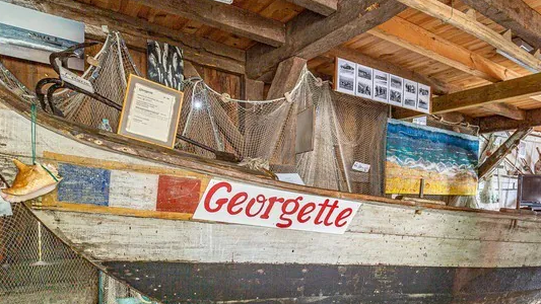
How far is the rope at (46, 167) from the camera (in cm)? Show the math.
Edge pixels: (32, 104), (58, 183)
Physical size ≈ 35.7 cm
Size in pixels = √((58 − 32)² + (183 − 104)²) = 83 px
Focal length ≈ 310 px
Distance from the camera = focal length × physical size / size in pixels = 310 × 35.7 / 83 = 133.3 cm
